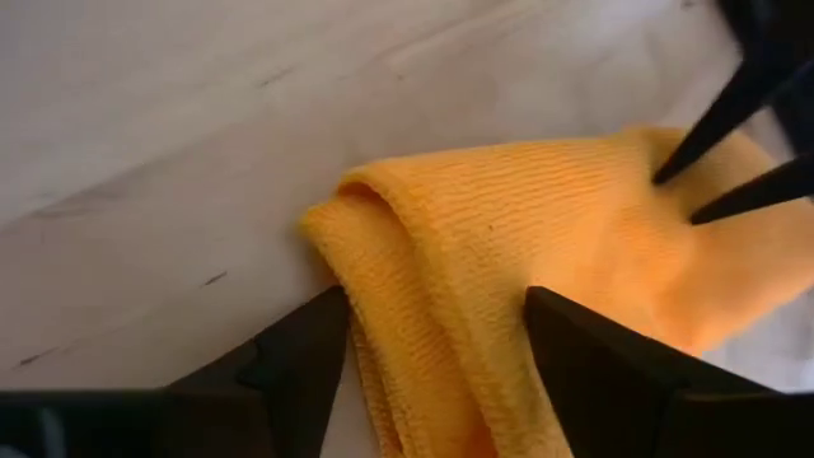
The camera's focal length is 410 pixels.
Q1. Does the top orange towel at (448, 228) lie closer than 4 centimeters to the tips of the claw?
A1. yes

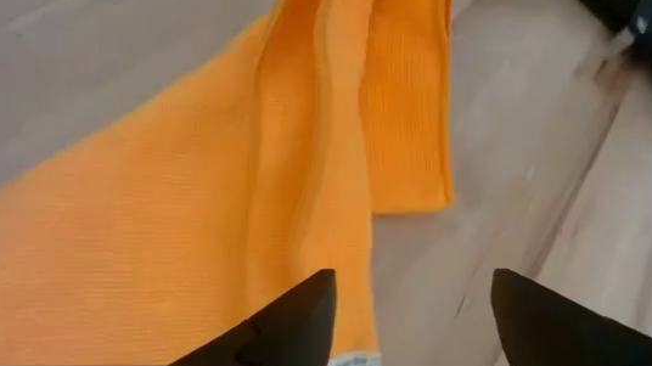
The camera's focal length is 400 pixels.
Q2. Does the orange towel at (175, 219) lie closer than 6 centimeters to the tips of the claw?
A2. no

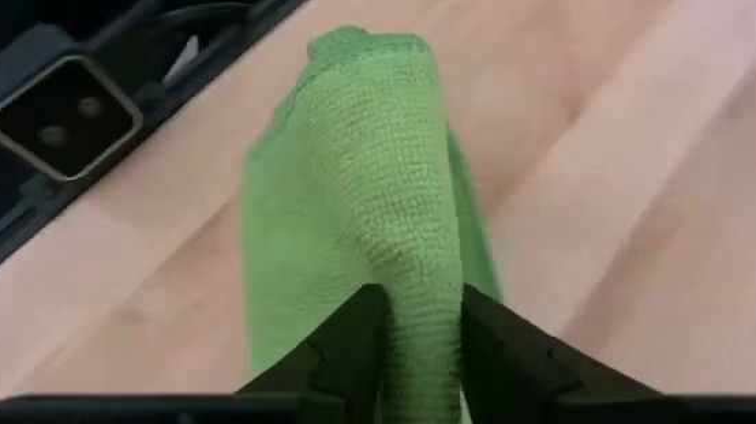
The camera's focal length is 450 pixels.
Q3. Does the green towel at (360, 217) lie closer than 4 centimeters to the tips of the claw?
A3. yes

